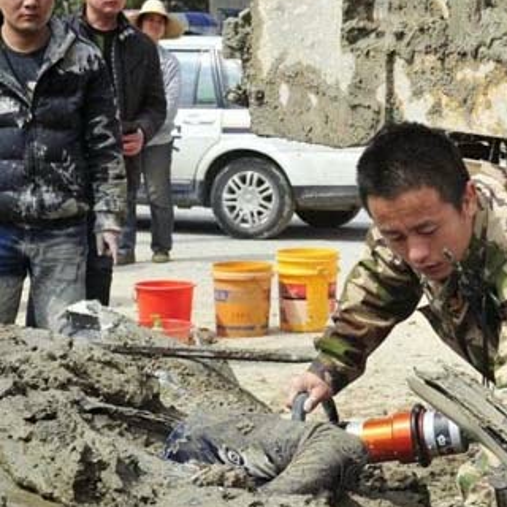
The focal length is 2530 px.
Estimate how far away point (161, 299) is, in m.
13.930
